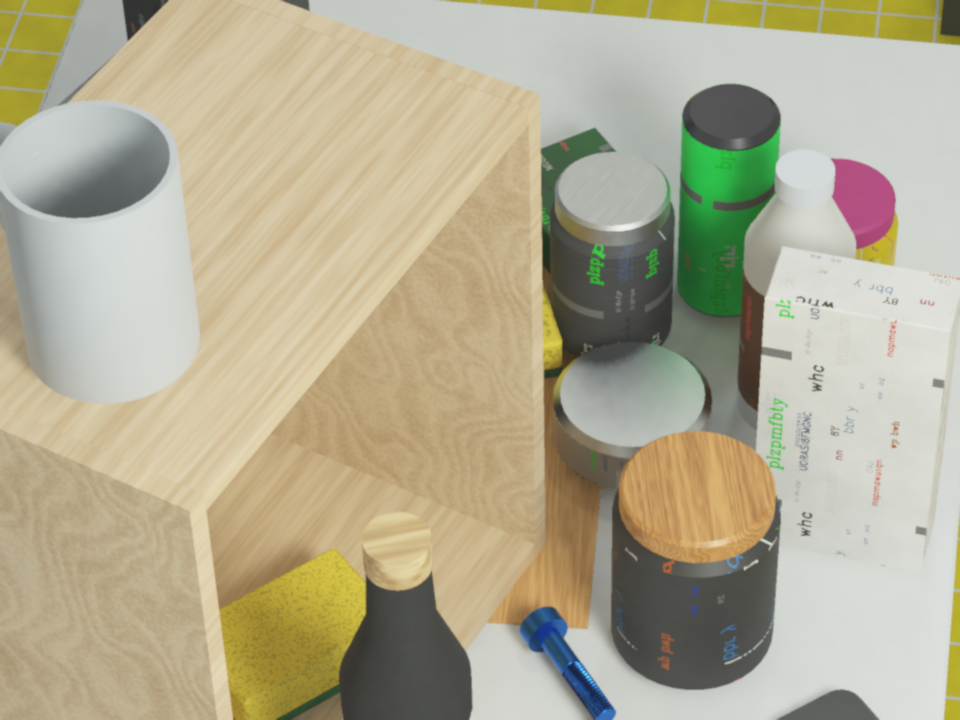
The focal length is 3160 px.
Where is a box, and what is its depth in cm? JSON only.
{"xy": [856, 403], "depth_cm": 156.4}
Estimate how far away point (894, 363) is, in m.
1.537
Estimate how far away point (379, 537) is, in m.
1.360
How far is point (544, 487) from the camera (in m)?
1.625
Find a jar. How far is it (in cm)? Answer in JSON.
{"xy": [612, 252], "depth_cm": 168.1}
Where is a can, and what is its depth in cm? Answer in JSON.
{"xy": [624, 406], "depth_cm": 167.7}
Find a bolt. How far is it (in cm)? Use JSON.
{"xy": [551, 641], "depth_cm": 159.3}
